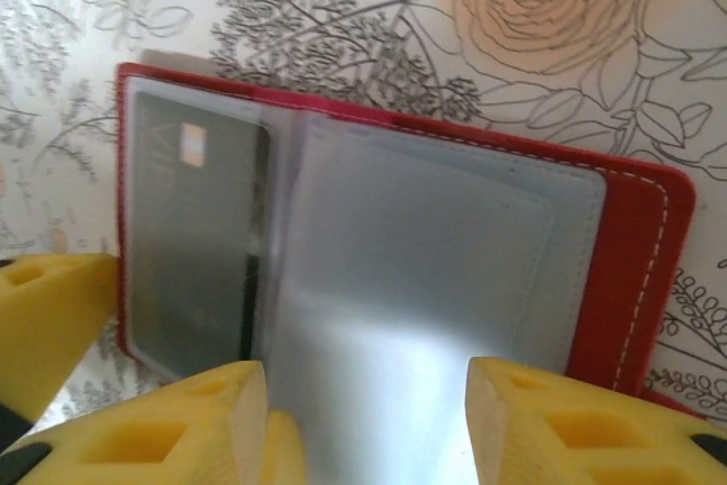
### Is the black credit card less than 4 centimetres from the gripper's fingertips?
No

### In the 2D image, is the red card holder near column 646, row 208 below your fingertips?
No

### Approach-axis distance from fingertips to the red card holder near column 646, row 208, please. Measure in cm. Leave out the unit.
0.7

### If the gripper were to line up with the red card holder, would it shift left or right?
right

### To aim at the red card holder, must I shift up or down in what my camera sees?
up

